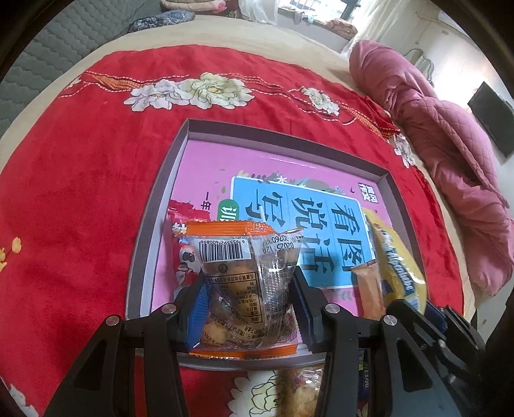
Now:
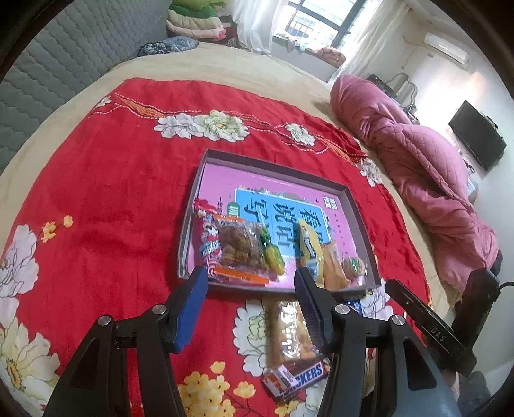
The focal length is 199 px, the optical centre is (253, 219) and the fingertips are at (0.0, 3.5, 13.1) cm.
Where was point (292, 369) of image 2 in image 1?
out of view
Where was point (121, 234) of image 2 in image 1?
[66, 266]
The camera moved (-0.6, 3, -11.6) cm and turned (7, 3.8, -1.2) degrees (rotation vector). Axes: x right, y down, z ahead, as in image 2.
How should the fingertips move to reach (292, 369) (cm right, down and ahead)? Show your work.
In image 1: out of view, so can't triangulate
Estimated depth ≈ 16.8 cm
Right of the camera ≈ 4.3 cm
Down from the camera ≈ 16.4 cm
From the fingertips = (right, down, depth) - fingertips = (4.3, 16.4, 16.8) - (0.0, 3.5, 13.1) = (4.3, 12.9, 3.7) cm
Between the fingers? no
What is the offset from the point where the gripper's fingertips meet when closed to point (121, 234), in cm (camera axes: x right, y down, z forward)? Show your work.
In image 1: (66, 266)
Lens distortion: too large to triangulate
Estimated depth ≈ 20.8 cm
Right of the camera ≈ -16.4 cm
Down from the camera ≈ 1.8 cm
From the fingertips = (right, down, depth) - fingertips = (-16.4, 1.8, 20.8) - (0.0, 3.5, 13.1) = (-16.4, -1.7, 7.7) cm
Between the fingers? no
